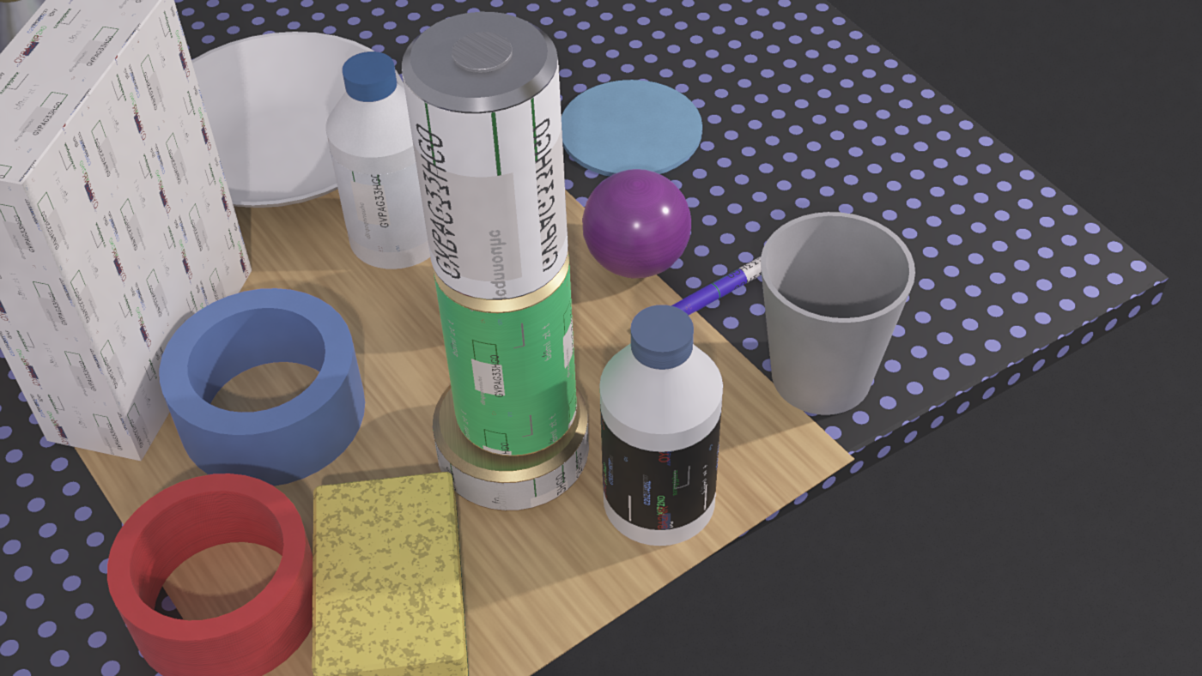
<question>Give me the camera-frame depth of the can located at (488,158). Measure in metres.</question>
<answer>~0.620 m</answer>
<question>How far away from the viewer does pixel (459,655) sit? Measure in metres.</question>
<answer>~0.711 m</answer>
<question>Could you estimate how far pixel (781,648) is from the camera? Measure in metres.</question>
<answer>~1.416 m</answer>
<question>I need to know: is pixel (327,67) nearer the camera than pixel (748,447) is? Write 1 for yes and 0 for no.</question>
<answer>0</answer>
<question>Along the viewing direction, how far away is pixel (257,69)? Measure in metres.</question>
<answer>~1.033 m</answer>
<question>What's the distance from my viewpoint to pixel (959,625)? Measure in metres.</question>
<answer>~1.428 m</answer>
